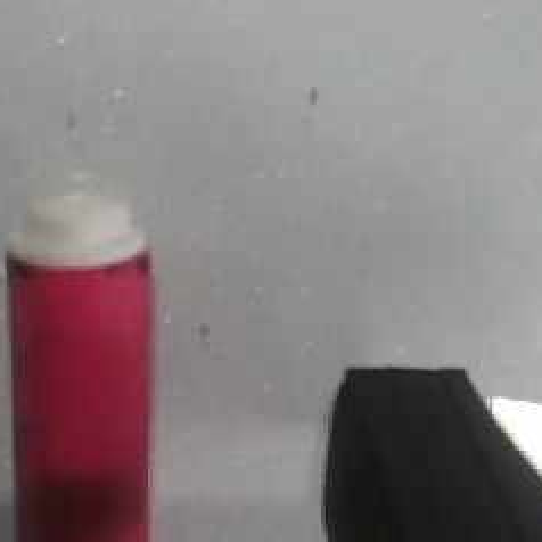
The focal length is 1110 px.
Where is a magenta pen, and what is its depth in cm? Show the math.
Location: (78, 260)
Opposite edges: (17, 486), (149, 486)
Apparent span = 149 - 17 = 132 px
Physical span: about 1.6 cm
Depth = focal length * physical span / apparent span = 1110 * 1.6 / 132 = 13.5 cm
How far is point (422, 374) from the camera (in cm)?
11.0
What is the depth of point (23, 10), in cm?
13.7
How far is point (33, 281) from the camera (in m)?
0.131
